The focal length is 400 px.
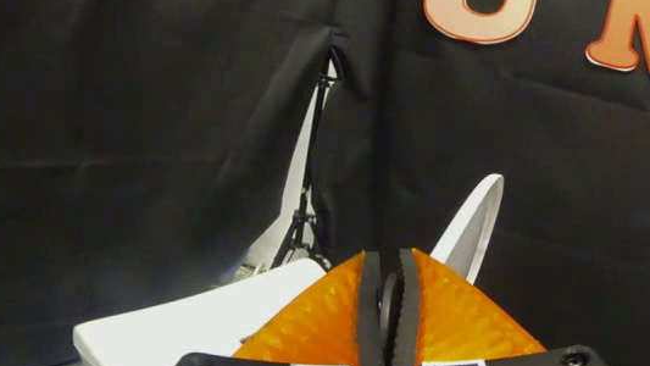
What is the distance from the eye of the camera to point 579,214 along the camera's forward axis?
33.83 inches

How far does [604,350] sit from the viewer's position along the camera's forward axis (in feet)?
2.920

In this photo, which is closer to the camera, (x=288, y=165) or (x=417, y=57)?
(x=417, y=57)

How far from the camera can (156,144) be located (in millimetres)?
805

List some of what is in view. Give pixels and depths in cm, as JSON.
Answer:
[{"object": "thin black tripod stand", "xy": [305, 220], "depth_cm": 137.5}]

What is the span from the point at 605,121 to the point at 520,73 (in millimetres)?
259

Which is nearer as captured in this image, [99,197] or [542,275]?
[99,197]

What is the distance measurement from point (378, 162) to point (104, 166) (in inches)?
31.88

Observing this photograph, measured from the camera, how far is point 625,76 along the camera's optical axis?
710 mm

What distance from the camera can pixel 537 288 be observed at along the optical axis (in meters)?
0.975

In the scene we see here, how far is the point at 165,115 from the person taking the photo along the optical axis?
0.800m

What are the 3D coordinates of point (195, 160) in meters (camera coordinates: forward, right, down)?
(0.915, -0.306, -0.049)

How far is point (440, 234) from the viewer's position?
113.1 cm

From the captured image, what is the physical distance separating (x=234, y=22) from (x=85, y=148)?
1.563 feet

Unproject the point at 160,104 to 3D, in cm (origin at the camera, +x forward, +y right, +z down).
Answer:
(77.9, -35.0, -17.0)

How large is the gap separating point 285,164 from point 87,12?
76.2 centimetres

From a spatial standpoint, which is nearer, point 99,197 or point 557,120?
point 99,197

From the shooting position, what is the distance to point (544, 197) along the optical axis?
35.70 inches
